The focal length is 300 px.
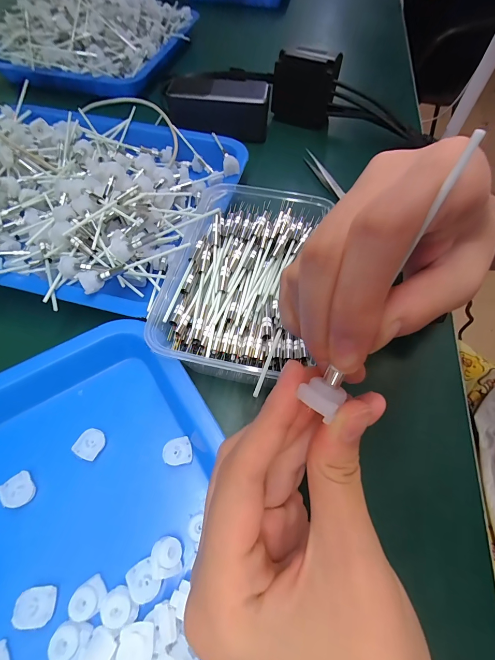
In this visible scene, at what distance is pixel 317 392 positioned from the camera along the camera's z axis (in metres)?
0.101

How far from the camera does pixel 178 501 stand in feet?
0.627

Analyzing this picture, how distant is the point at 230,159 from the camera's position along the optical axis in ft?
1.000

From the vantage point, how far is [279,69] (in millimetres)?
396

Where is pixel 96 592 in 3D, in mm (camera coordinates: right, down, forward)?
(-83, 144, 162)

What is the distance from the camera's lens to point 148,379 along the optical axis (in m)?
0.224

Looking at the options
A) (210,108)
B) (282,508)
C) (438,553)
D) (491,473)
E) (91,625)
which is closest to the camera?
(282,508)

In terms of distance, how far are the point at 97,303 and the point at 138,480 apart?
0.133 m

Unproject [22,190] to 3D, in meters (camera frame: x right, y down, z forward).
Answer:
(-0.222, -0.137, 0.292)

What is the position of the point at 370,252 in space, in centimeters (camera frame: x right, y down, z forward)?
(3.3, -2.1, 8.1)

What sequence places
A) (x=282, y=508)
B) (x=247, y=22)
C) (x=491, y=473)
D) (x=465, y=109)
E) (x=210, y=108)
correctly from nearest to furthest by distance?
1. (x=282, y=508)
2. (x=491, y=473)
3. (x=210, y=108)
4. (x=247, y=22)
5. (x=465, y=109)

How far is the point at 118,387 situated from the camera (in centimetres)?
22.7

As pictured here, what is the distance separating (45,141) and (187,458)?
0.369 meters

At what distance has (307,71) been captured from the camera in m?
0.384

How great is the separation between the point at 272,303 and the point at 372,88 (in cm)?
59.0

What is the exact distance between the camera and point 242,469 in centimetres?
9.4

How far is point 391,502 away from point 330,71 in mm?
476

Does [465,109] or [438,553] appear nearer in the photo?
[438,553]

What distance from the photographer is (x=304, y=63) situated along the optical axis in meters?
0.376

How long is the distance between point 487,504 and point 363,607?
0.341 metres

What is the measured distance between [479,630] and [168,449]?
0.206 m

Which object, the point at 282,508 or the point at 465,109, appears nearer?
the point at 282,508

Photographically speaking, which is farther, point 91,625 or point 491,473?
point 491,473
